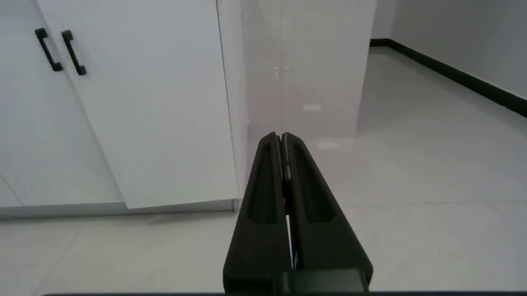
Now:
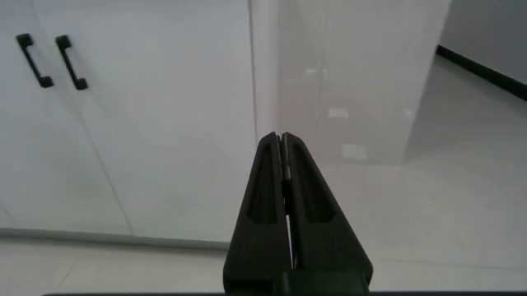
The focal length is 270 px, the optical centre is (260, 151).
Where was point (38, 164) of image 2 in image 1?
[45, 141]
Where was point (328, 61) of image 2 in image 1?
[290, 52]
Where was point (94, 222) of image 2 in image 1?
[94, 194]
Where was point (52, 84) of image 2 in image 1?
[61, 68]
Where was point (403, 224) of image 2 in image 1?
[358, 183]
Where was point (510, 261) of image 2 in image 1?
[438, 201]
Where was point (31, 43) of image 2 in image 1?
[46, 35]
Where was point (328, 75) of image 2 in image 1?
[291, 64]
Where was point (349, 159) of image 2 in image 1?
[314, 138]
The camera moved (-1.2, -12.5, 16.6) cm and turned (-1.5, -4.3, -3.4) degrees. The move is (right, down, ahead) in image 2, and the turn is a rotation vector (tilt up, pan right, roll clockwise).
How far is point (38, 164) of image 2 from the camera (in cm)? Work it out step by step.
In image 1: (45, 141)
Lens distortion: small
With the camera's turn undone = (45, 141) rotated by (1.5, 4.3, 3.4) degrees = (77, 123)
Shift in y = 123 − 164 = -41 px
Pixels from centre = 123 − 151 = -28 px
Depth = (focal length × move down − pixels from centre × move ahead) / shift = (270 × (-12.5) − (-28) × 16.6) / (-41) = (-3375 − (-464.8)) / (-41) = -2910.2 / (-41) = 71.0 cm
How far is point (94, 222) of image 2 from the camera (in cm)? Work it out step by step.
In image 1: (94, 194)
Lens distortion: small
With the camera's turn undone = (94, 194) rotated by (1.5, 4.3, 3.4) degrees = (119, 176)
Shift in y = 176 − 222 = -46 px
Pixels from centre = 176 − 151 = 25 px
Depth = (focal length × move down − pixels from centre × move ahead) / shift = (270 × (-12.5) − 25 × 16.6) / (-46) = (-3375 − 415) / (-46) = -3790 / (-46) = 82.4 cm
